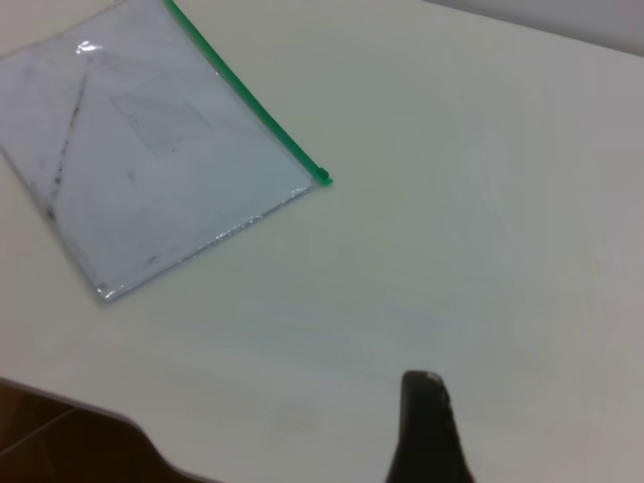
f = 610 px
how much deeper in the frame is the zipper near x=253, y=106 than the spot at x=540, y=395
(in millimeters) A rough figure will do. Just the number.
132
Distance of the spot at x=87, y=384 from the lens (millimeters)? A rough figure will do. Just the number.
463
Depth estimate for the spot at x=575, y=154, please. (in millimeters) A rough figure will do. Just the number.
637
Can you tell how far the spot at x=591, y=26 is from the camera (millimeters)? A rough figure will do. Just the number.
734
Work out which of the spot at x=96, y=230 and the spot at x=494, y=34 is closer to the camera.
spot at x=96, y=230
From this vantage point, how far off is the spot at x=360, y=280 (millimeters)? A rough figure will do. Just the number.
534
